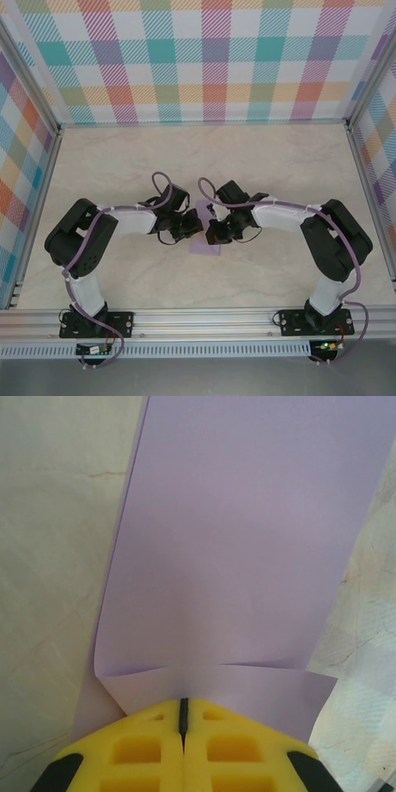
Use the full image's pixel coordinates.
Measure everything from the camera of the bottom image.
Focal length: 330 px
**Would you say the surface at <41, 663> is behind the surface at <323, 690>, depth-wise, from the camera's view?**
No.

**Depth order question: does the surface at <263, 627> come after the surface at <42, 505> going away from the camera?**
Yes.

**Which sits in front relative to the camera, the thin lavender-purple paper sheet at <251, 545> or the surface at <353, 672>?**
The thin lavender-purple paper sheet at <251, 545>.

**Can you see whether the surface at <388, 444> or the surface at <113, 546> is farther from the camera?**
The surface at <388, 444>.

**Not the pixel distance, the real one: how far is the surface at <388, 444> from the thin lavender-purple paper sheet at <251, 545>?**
~3.2 inches.

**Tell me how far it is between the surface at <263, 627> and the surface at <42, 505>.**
~3.1 inches.

